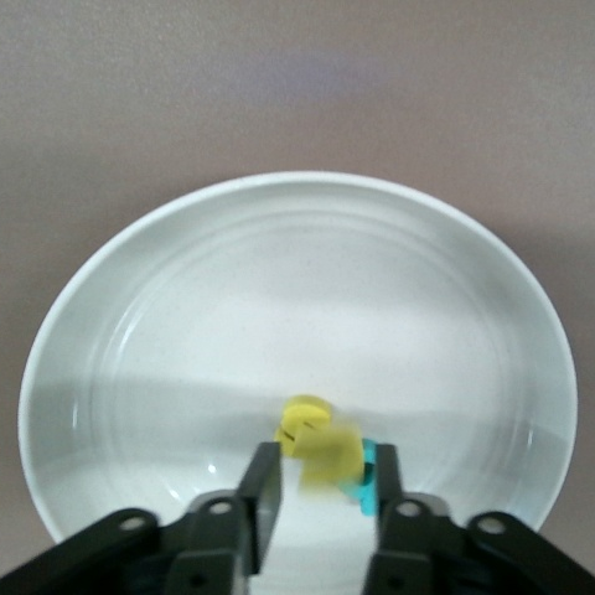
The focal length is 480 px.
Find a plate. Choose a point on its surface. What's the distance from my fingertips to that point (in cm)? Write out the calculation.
Where the fingertips would meet: at (329, 474), depth ≈ 16.4 cm
Plate: at (342, 288), depth ≈ 18.2 cm
Forward = object depth − fingertip depth = 18.2 − 16.4 = 1.8 cm
Right of the fingertips ≈ 0.4 cm
Down from the fingertips ≈ -6.4 cm
Distance = √(forward² + right² + down²) = √(1.8² + 0.4² + (-6.4)²) = 6.7 cm
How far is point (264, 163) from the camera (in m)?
0.170
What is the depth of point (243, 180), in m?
0.153
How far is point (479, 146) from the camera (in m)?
0.176
